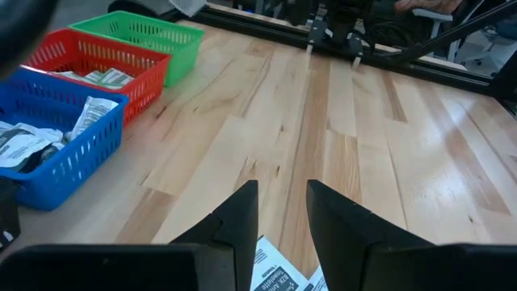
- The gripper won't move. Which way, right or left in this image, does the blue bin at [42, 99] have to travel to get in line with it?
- Right
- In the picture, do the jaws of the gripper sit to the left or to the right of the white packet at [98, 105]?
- Right
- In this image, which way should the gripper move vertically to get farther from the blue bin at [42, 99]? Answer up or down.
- Down
